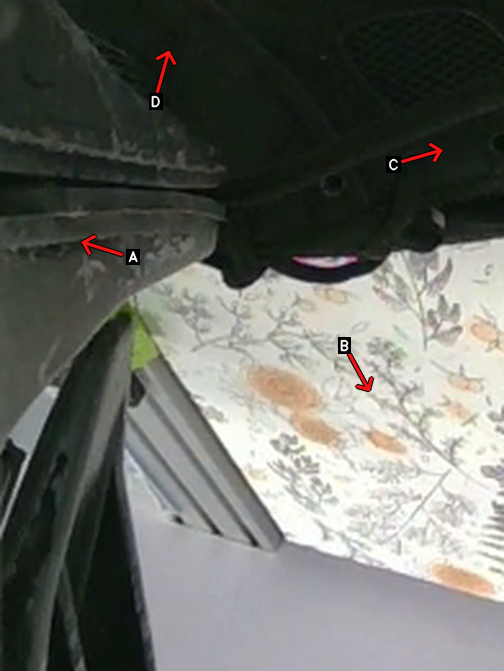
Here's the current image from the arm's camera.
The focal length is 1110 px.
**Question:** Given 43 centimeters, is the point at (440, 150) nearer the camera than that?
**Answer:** Yes

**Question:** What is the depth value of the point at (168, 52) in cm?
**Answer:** 19.7 centimeters

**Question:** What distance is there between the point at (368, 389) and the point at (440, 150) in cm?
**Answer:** 31.8 centimeters

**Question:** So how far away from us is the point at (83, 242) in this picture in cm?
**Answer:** 9.3 centimeters

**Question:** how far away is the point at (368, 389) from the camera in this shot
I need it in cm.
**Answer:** 49.9 centimeters

